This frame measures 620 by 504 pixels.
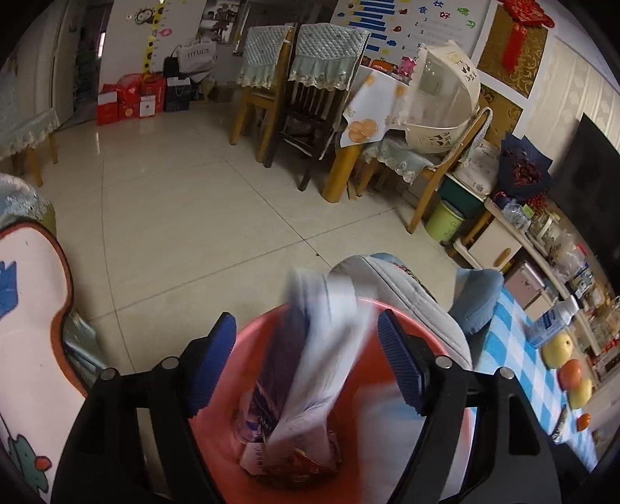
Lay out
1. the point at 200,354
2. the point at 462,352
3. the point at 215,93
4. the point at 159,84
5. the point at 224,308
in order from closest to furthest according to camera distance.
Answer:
the point at 200,354 < the point at 462,352 < the point at 224,308 < the point at 159,84 < the point at 215,93

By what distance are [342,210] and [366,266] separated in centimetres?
103.1

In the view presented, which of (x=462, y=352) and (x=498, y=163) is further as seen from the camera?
(x=498, y=163)

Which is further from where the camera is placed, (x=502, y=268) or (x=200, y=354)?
(x=502, y=268)

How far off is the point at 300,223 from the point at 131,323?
82.9 centimetres

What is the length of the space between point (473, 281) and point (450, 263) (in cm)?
98.6

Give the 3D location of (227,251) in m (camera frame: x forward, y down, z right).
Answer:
(0.861, -0.006, -0.298)

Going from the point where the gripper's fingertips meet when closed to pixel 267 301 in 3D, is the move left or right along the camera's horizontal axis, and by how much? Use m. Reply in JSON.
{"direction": "left", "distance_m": 0.128}

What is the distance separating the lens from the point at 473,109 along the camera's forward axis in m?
0.80

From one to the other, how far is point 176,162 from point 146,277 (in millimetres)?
880

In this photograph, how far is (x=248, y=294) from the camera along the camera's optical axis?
0.76 m

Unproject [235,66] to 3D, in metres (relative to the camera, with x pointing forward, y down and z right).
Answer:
(2.268, -2.403, -0.922)

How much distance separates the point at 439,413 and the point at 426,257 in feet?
4.49

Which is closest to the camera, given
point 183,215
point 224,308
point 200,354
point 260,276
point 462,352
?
point 200,354

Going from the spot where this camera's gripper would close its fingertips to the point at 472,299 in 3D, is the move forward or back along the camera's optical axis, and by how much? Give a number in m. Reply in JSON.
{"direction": "forward", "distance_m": 0.234}

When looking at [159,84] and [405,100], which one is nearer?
[405,100]

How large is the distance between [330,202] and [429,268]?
26.23 inches

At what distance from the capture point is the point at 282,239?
1.00m

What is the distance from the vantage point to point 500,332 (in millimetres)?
294

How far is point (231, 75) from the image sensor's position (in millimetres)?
2349

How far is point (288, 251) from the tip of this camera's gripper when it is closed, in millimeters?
830

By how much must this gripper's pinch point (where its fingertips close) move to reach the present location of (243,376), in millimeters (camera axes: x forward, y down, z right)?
(23, 56, -46)

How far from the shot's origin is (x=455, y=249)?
50.66 inches

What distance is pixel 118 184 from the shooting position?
3.106 ft

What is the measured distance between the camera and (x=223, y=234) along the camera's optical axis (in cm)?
91.4

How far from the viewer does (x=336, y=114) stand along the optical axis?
0.98 meters

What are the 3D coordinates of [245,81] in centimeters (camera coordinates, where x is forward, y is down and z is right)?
(114.5, -105.1, -37.6)
